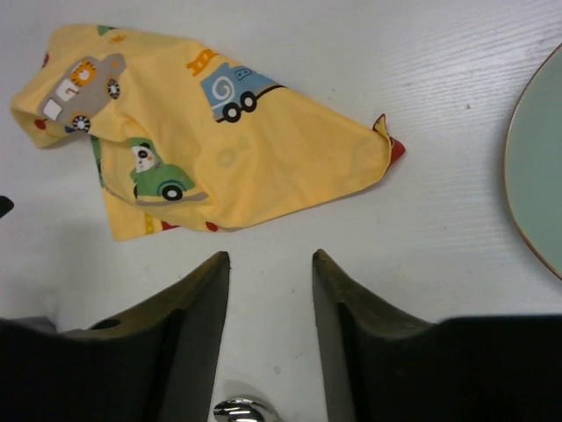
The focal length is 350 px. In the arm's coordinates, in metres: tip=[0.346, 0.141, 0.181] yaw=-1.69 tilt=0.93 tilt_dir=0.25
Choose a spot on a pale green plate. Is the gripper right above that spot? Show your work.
Pale green plate: pixel (533, 145)
Spot straight below the gripper: (357, 232)
Offset right in the picture: about 0.118 m
Offset up in the picture: about 0.059 m
Picture right, in the arm's axes = (cos(yaw), sin(yaw)) = (cos(-1.69), sin(-1.69)) = (-0.119, -0.993)
Picture up, in the arm's axes = (-sin(yaw), cos(yaw)) = (0.993, -0.119)
Move = offset right * picture right + offset up * picture up = 0.118 * (-0.119, -0.993) + 0.059 * (0.993, -0.119) = (0.045, -0.124) m
Goal = tip + move = (0.346, 0.141) + (0.045, -0.124) = (0.391, 0.017) m
Length of the move = sqrt(0.045^2 + (-0.124)^2) = 0.132 m
Lined up (within 0.02 m)? 0.132 >= 0.02, so no
